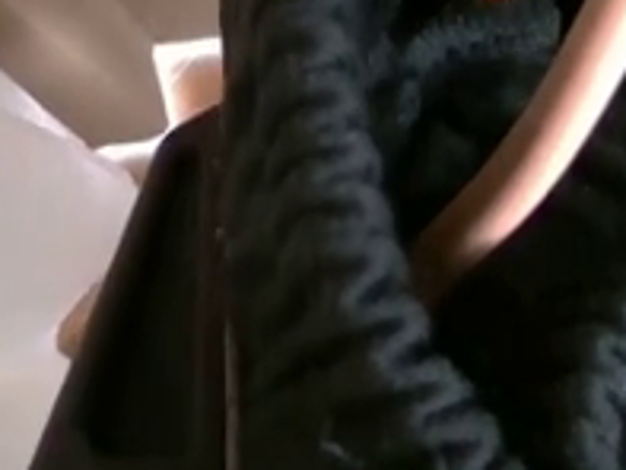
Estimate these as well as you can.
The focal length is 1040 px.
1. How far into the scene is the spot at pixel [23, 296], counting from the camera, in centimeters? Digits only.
76.9
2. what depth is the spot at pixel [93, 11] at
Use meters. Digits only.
1.024
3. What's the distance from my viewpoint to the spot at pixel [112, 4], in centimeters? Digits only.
108.3
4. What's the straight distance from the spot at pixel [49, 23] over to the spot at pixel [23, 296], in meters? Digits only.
0.271
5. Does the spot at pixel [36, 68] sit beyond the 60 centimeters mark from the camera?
Yes.
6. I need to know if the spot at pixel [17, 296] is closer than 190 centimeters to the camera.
Yes.
